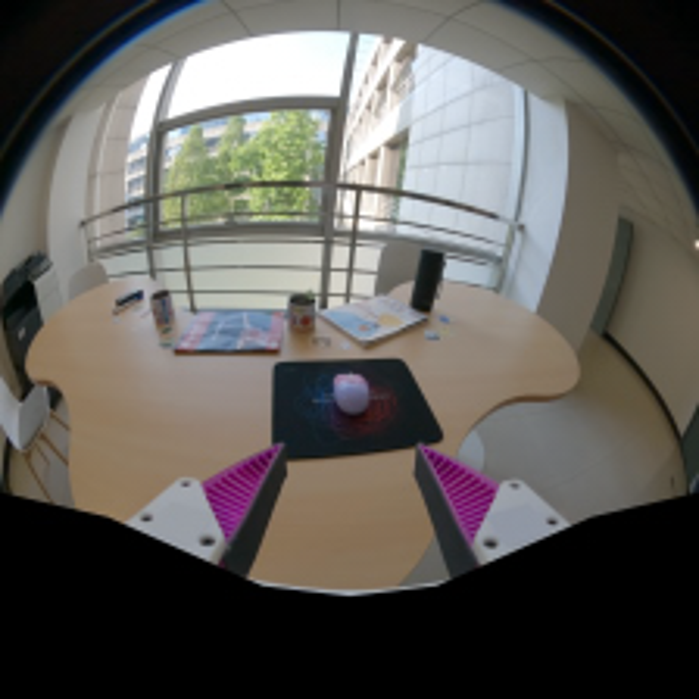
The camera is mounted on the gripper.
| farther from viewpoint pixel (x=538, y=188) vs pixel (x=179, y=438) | pixel (x=538, y=188) |
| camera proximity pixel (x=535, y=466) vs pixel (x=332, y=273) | pixel (x=535, y=466) |
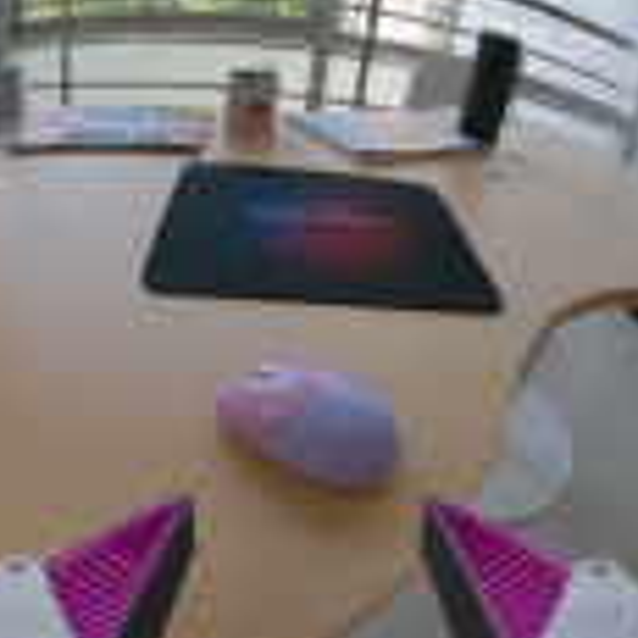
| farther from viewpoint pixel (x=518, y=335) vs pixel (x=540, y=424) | pixel (x=540, y=424) |
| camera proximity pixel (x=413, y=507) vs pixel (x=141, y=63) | pixel (x=413, y=507) |
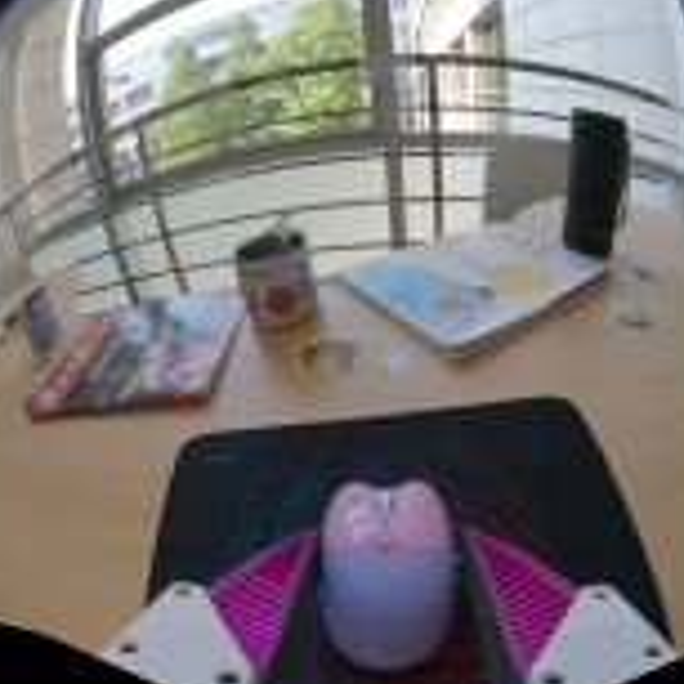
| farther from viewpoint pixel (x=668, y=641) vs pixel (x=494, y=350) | pixel (x=494, y=350) |
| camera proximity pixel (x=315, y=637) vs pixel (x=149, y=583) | pixel (x=315, y=637) |
